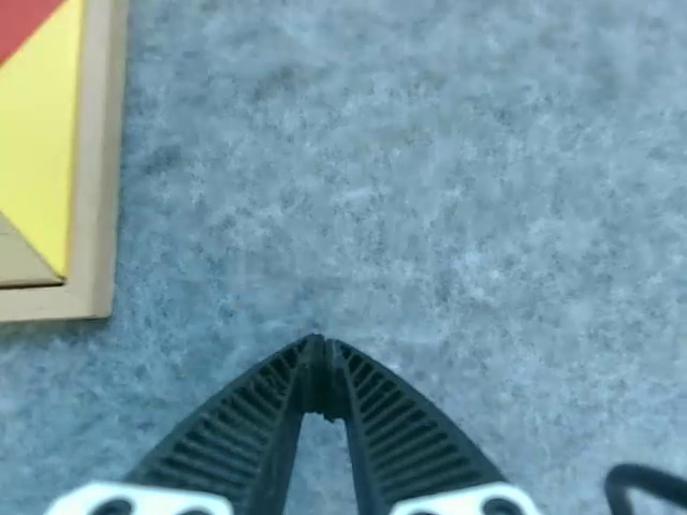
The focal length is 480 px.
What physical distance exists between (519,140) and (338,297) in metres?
0.07

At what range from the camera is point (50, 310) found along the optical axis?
0.460 ft

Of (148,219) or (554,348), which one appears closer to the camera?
(554,348)

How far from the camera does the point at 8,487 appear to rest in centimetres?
14.2

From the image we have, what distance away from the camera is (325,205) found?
143mm

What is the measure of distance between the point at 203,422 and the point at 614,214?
0.379ft

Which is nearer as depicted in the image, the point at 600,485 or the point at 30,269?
the point at 600,485

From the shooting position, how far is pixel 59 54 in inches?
6.02

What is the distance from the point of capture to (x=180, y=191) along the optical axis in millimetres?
150

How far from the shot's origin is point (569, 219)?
0.439 ft

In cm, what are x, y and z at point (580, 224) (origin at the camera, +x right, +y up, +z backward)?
(6.2, 0.9, -13.3)

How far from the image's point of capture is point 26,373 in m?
0.15

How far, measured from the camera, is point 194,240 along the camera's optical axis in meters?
0.15

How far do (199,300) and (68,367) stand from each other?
0.04 m

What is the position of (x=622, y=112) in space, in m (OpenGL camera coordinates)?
(0.075, 0.041, -0.136)

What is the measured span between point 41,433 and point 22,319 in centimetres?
3.5

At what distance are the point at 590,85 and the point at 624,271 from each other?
5.4cm

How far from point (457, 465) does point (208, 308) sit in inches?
3.43

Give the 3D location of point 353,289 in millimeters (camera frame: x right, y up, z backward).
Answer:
(0, -9, -139)

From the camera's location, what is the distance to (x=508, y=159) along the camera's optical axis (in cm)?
13.9

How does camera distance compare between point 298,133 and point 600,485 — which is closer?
point 600,485
